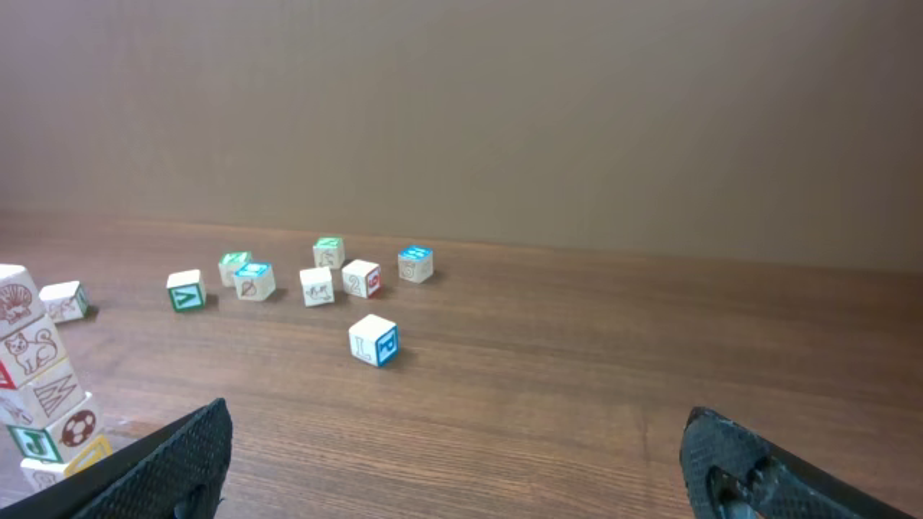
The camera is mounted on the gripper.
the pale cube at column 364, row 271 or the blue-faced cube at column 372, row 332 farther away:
pale cube
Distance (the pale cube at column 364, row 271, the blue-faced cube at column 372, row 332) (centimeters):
12
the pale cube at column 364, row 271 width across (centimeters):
4
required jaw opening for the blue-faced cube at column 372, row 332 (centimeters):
4
